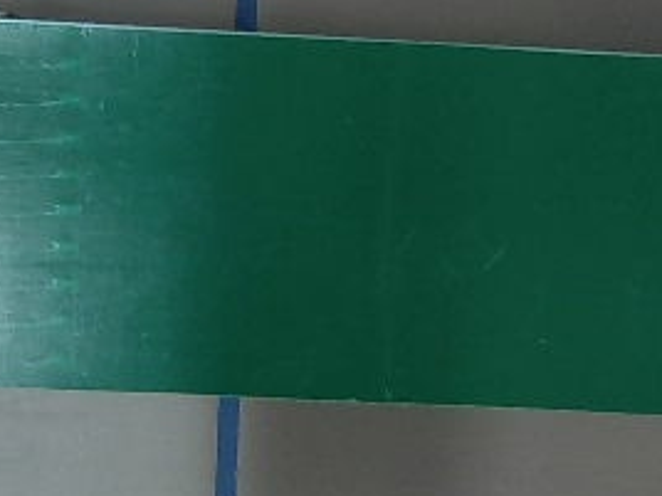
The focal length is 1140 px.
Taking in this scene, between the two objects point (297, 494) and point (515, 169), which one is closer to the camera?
point (515, 169)

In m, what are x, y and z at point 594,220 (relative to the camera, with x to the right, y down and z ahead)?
(0.107, -0.011, 0.474)

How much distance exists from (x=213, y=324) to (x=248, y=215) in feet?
0.151

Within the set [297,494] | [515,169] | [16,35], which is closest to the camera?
[16,35]

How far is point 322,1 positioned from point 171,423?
21.0 centimetres

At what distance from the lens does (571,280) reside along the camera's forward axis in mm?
476

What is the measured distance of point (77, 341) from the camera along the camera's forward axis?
17.95 inches

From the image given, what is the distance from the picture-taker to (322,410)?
1.798 ft

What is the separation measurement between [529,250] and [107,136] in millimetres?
177

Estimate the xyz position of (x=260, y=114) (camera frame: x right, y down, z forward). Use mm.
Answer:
(-28, -53, 454)

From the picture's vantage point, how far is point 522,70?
1.520 feet

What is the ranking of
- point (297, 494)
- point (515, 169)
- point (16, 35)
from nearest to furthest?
point (16, 35)
point (515, 169)
point (297, 494)

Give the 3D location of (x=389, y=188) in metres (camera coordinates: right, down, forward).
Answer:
(0.023, -0.024, 0.463)

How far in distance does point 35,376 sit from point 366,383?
134mm

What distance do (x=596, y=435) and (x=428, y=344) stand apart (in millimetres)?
138

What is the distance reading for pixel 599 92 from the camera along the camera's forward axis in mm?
468

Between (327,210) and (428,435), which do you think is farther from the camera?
(428,435)

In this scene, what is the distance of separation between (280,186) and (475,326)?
3.88 inches

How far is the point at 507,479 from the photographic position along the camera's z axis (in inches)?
22.15

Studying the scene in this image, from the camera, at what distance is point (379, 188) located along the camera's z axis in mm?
463

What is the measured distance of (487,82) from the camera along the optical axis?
0.462 m

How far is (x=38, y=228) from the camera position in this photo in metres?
0.450

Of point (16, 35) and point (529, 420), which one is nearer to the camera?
point (16, 35)
